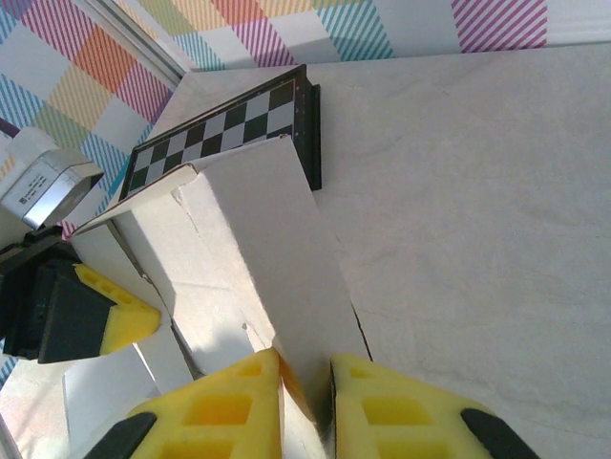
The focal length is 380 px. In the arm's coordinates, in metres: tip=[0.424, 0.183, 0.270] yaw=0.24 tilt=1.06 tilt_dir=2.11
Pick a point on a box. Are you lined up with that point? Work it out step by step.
Box: pixel (221, 243)
Where the gripper would land if lowered vertically: (307, 372)
Offset right in the image: about -0.006 m
Offset up in the image: about 0.023 m
Image right, in the arm's axes = (cos(yaw), sin(yaw)) = (cos(0.24), sin(0.24)) = (0.971, 0.238)
Image up, in the arm's axes = (-sin(yaw), cos(yaw)) = (-0.238, 0.971)
Move = offset right * image right + offset up * image up = -0.006 * (0.971, 0.238) + 0.023 * (-0.238, 0.971) = (-0.011, 0.021) m
New position = tip + move = (0.424, 0.183) + (-0.011, 0.021) = (0.413, 0.204) m
Length of the move = sqrt((-0.011)^2 + 0.021^2) = 0.024 m
Lined up (within 0.02 m)? 0.024 >= 0.02, so no
